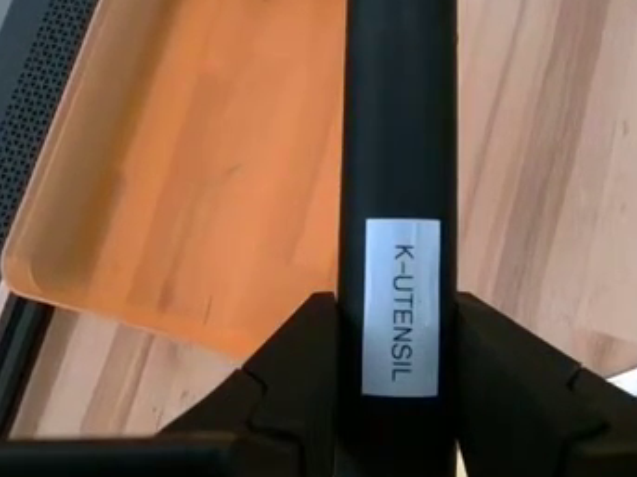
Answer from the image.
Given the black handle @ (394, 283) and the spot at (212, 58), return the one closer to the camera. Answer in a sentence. Of the spot at (212, 58) and the black handle @ (394, 283), the one nearer the lens is the black handle @ (394, 283).
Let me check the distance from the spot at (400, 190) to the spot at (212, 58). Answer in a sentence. Measured point to point, the spot at (400, 190) and the spot at (212, 58) are 323 mm apart.
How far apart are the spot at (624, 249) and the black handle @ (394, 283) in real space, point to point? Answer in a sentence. The Euclidean distance from the spot at (624, 249) to the black handle @ (394, 283) measures 283 mm.
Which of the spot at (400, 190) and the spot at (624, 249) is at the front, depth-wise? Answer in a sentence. In this photo, of the spot at (400, 190) and the spot at (624, 249), the one closer to the camera is the spot at (400, 190).
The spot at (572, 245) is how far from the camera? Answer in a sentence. From the viewpoint of this photo, the spot at (572, 245) is 333 mm away.
